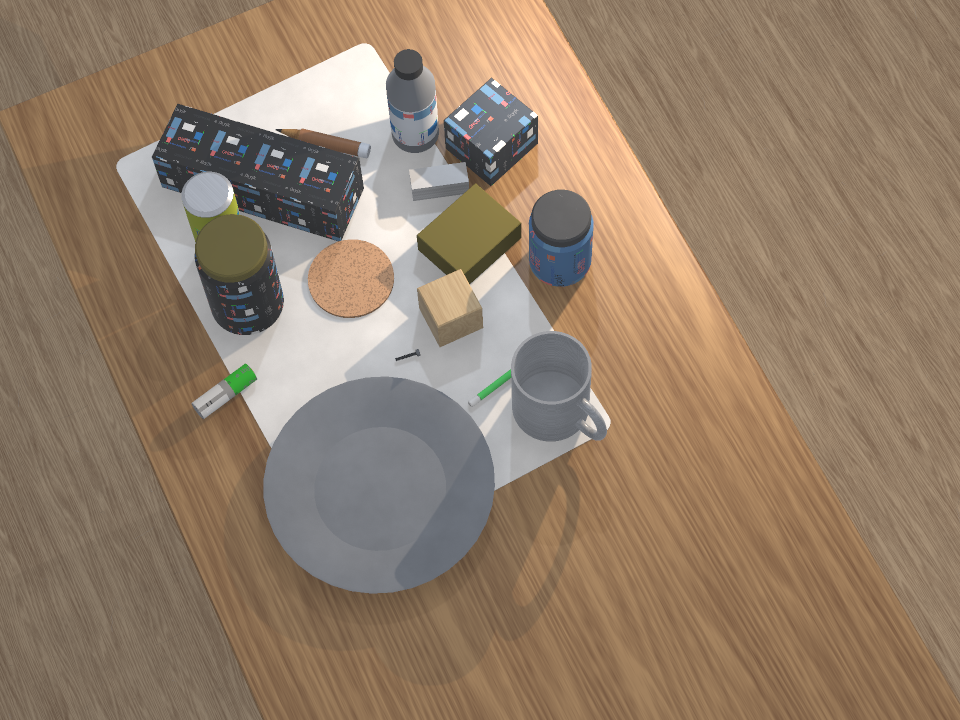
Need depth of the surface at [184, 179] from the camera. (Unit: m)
2.16 m.
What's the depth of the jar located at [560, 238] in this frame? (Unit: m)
2.04 m.
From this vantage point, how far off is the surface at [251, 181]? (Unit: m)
2.12 m.
